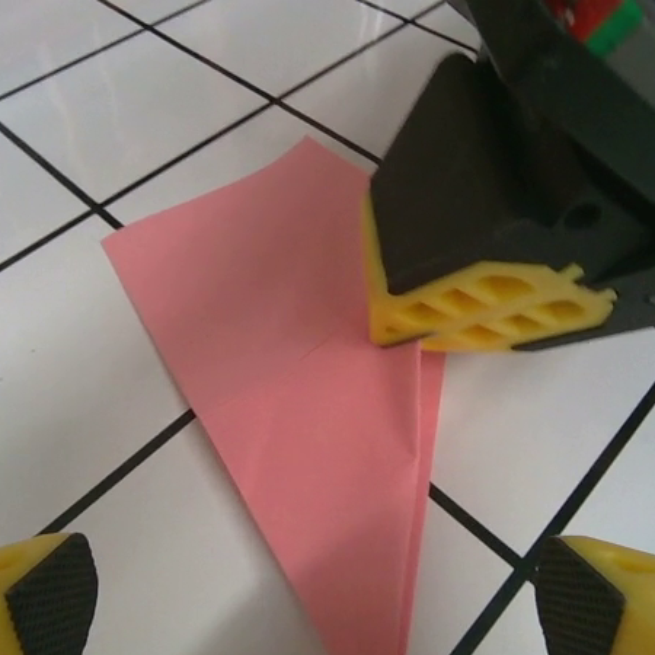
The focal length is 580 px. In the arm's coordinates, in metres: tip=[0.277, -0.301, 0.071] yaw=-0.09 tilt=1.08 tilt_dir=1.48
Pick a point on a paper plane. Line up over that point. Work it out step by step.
Paper plane: at (281, 364)
Spot straight below the gripper: (315, 632)
Error right in the image ≈ -0.010 m
Error up in the image ≈ 0.080 m
Image right, in the arm's axes = (cos(yaw), sin(yaw)) = (cos(-0.09), sin(-0.09)) = (0.996, -0.090)
Image up, in the arm's axes = (-sin(yaw), cos(yaw)) = (0.090, 0.996)
Move = error right × image right + error up × image up = -0.010 × (0.996, -0.090) + 0.080 × (0.090, 0.996) = (-0.003, 0.081) m
Goal = tip + move = (0.277, -0.301) + (-0.003, 0.081) = (0.274, -0.220) m
Distance to move = √((-0.003)² + 0.081²) = 0.081 m
Lined up already (within 0.02 m)? 0.081 ≥ 0.02, so no
